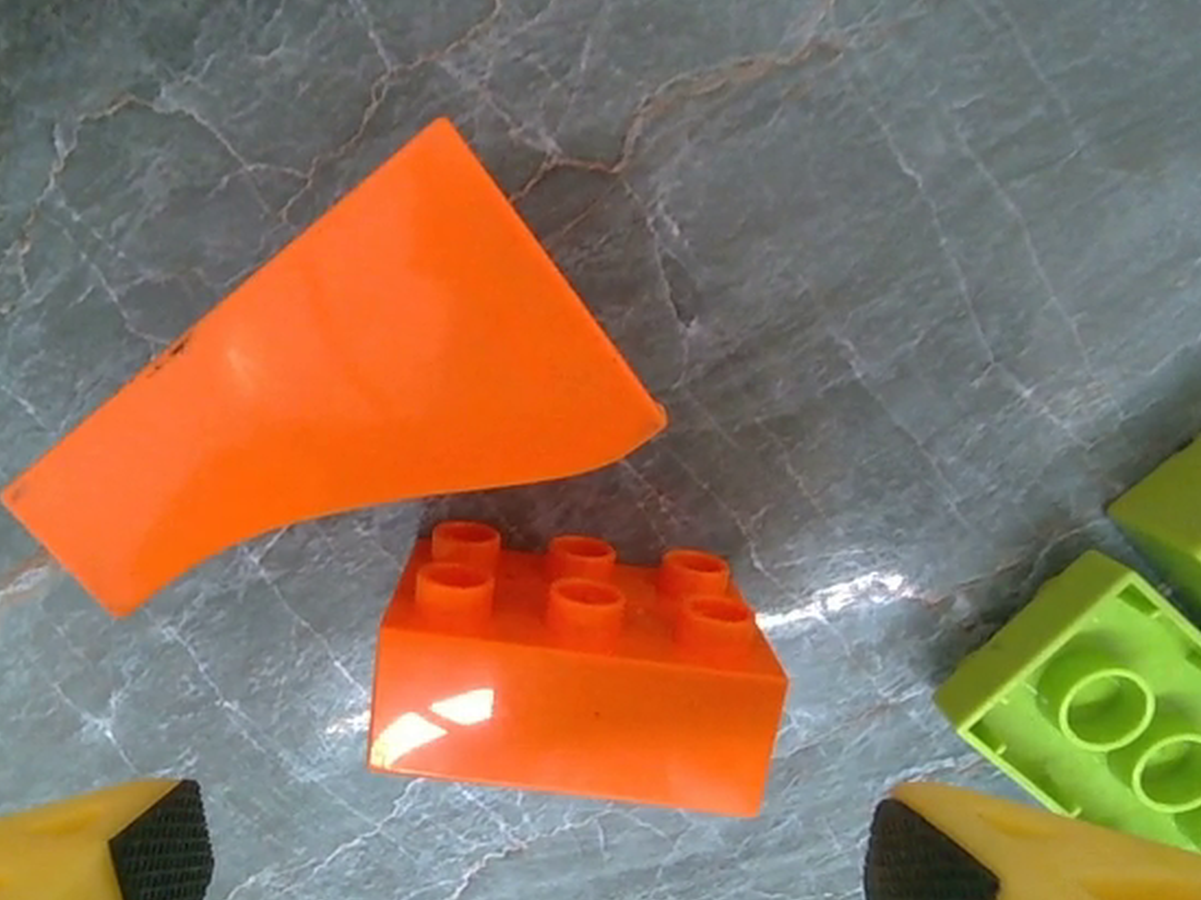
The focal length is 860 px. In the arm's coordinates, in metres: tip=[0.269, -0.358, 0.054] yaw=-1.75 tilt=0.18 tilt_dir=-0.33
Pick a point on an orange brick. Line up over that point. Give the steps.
Orange brick: pixel (581, 667)
Going straight down, the gripper lands at: (535, 774)
Gap right in the image ≈ 0.006 m
Gap up in the image ≈ 0.014 m
Image right, in the arm's axes = (cos(yaw), sin(yaw)) = (cos(-1.75), sin(-1.75)) = (-0.178, -0.984)
Image up, in the arm's axes = (-sin(yaw), cos(yaw)) = (0.984, -0.178)
Move = gap right · image right + gap up · image up = 0.006 · (-0.178, -0.984) + 0.014 · (0.984, -0.178) = (0.013, -0.008) m
New position = tip + move = (0.269, -0.358) + (0.013, -0.008) = (0.282, -0.366) m
Length of the move = √(0.013² + (-0.008)²) = 0.015 m
Lined up to begin with (within 0.02 m)? 0.015 < 0.02, so yes
